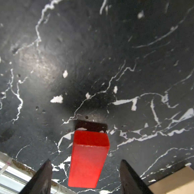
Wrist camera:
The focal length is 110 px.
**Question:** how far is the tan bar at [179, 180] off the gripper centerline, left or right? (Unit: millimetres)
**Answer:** My estimate is 100 millimetres to the right.

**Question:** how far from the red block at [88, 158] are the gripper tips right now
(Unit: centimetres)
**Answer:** It measures 0.7 centimetres.

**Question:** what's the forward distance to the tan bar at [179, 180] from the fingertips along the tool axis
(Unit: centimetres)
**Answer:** Approx. 1.2 centimetres.

